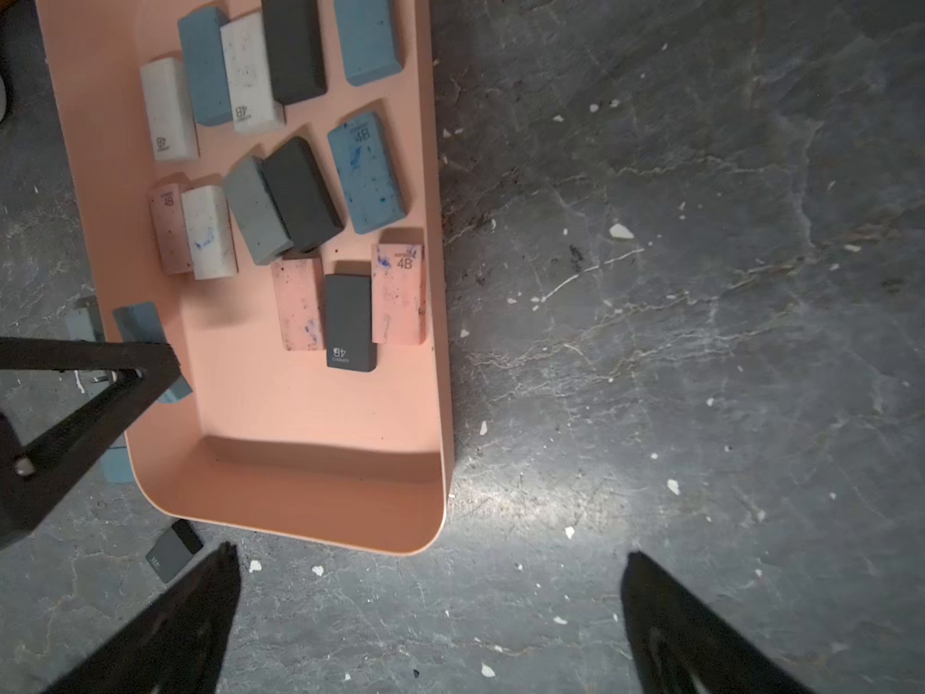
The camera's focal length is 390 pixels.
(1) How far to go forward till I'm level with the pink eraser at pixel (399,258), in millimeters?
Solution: Roughly 117 mm.
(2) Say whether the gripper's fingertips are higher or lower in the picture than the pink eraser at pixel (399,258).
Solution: The gripper's fingertips are lower in the picture.
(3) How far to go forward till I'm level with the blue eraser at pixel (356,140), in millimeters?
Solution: Roughly 135 mm.
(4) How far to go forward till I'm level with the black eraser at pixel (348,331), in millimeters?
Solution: Roughly 116 mm.
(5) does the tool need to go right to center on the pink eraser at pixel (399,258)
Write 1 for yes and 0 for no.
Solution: 0
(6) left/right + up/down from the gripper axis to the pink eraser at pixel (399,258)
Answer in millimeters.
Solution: Move the gripper 19 mm to the left and 41 mm up.
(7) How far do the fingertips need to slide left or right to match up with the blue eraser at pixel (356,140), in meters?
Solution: Should be 0.038 m to the left.
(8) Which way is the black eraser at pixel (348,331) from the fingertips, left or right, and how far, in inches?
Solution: Should be 1.8 in to the left.
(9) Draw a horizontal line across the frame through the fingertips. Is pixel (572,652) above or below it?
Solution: In the frame, pixel (572,652) is below the fingertips.
